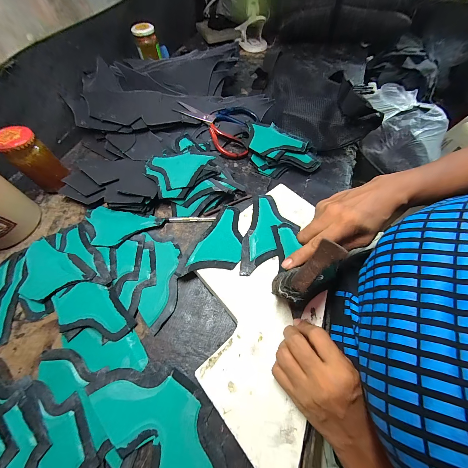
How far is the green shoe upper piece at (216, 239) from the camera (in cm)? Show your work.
Opposite edges: (236, 208), (178, 276)
Actual size ≈ 14.2 cm
Size in the image = √((236 - 178)² + (276 - 208)²) = 89 px
Focal length ≈ 210 px
Depth = focal length × actual size / size in the image = 210 × 14.2 / 89 = 33.5 cm
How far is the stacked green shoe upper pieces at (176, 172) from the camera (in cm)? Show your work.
Opposite edges: (145, 169), (215, 158)
Actual size ≈ 13.5 cm
Size in the image = √((215 - 145)² + (169 - 158)²) = 71 px
Depth = focal length × actual size / size in the image = 210 × 13.5 / 71 = 39.9 cm
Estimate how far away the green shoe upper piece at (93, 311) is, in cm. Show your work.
Opposite edges: (53, 305), (133, 319)
Actual size ≈ 11.7 cm
Size in the image = √((133 - 53)² + (319 - 305)²) = 81 px
Depth = focal length × actual size / size in the image = 210 × 11.7 / 81 = 30.3 cm
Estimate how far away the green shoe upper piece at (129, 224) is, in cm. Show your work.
Opposite edges: (91, 211), (161, 224)
Actual size ≈ 12.6 cm
Size in the image = √((161 - 91)² + (224 - 211)²) = 71 px
Depth = focal length × actual size / size in the image = 210 × 12.6 / 71 = 37.3 cm
